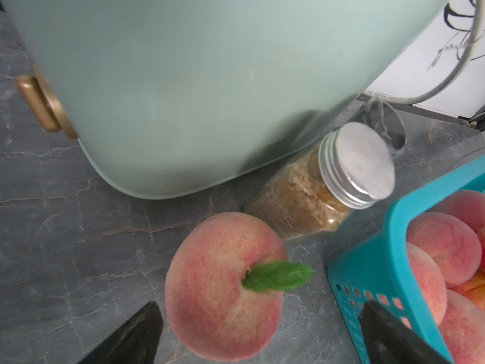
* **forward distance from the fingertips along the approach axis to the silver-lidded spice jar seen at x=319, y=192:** 1.7 in
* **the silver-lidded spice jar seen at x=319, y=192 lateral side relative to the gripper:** right
